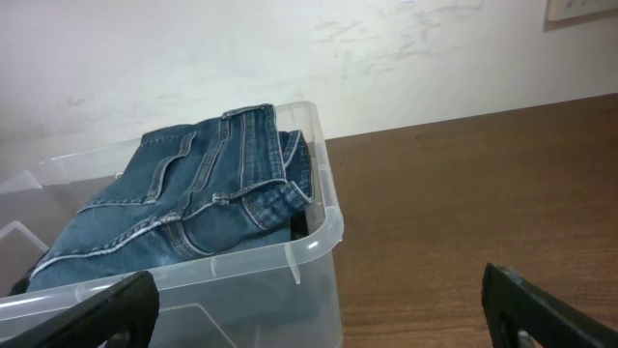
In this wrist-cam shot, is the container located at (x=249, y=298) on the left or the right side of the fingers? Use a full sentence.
In this image, the container located at (x=249, y=298) sits on the gripper's left.
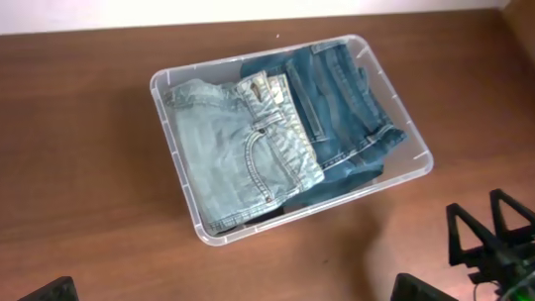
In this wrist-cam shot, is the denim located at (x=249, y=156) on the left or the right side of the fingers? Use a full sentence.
In this image, the denim located at (x=249, y=156) sits on the gripper's right.
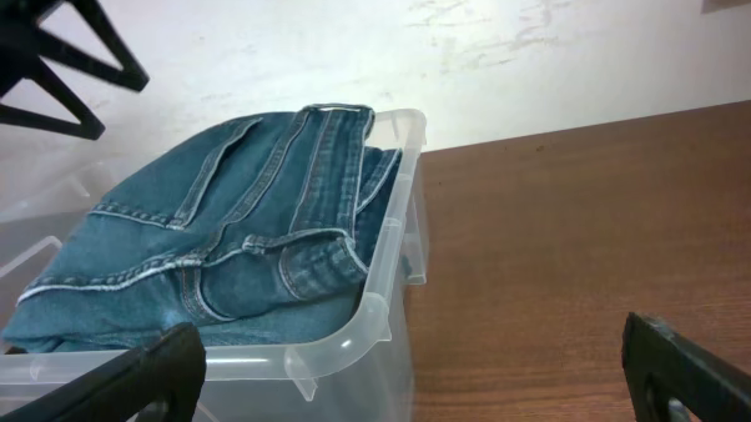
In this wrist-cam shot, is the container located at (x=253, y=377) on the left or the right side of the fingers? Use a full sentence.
In this image, the container located at (x=253, y=377) sits on the gripper's left.
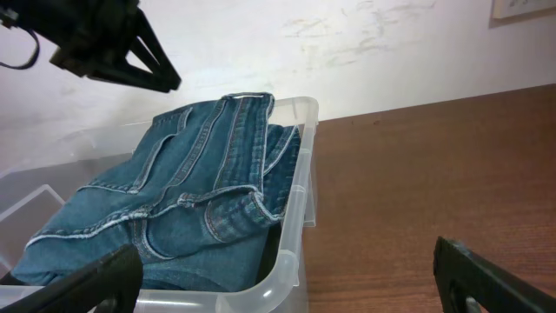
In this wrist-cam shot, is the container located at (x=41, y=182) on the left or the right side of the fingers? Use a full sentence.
In this image, the container located at (x=41, y=182) sits on the gripper's left.
